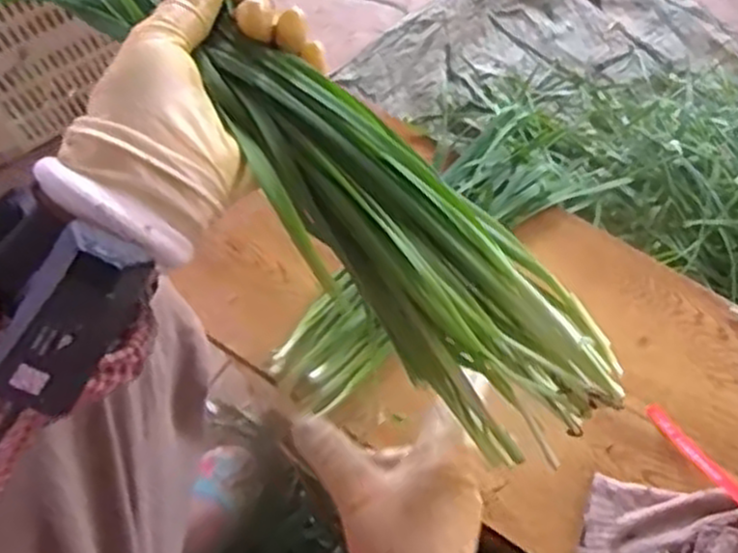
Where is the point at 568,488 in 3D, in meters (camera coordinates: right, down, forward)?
(0.169, 0.179, 0.630)

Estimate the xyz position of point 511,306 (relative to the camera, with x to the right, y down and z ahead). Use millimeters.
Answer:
(70, 14, 364)

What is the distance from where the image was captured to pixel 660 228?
95.1 centimetres

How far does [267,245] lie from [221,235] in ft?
0.138

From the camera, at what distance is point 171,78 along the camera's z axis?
13.71 inches

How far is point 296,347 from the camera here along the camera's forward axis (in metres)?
0.704

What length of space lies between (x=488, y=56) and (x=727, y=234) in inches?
18.63

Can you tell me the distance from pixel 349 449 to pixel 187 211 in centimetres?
16.0

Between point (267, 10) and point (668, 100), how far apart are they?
863 mm

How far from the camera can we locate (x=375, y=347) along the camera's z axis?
695 millimetres

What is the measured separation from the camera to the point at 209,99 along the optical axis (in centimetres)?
36.0

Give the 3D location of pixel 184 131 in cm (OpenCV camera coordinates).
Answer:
(-7.5, -6.2, 34.1)

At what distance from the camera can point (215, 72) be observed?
1.228 feet

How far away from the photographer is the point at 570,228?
73.9cm

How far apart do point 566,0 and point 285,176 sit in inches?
38.94

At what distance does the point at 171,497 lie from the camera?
572 millimetres

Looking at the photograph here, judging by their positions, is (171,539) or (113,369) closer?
(113,369)

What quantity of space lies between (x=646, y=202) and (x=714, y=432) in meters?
0.412

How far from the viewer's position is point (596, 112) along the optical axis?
42.96 inches
